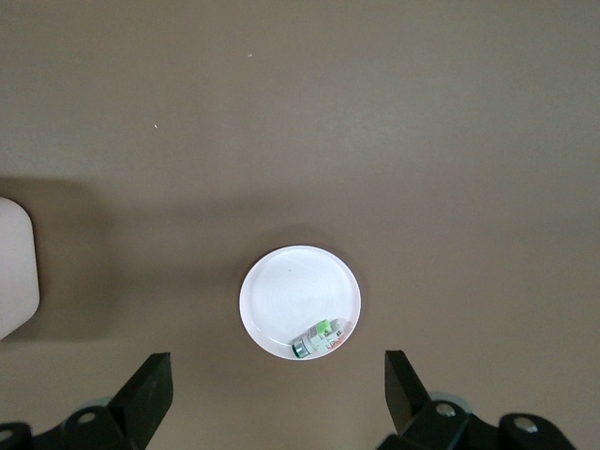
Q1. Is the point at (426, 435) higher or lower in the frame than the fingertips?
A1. lower

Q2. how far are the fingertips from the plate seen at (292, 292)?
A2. around 40.0 cm

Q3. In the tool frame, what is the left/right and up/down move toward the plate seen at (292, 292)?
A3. 0.1 cm left and 8.7 cm down

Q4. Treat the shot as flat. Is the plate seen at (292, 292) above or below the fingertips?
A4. above

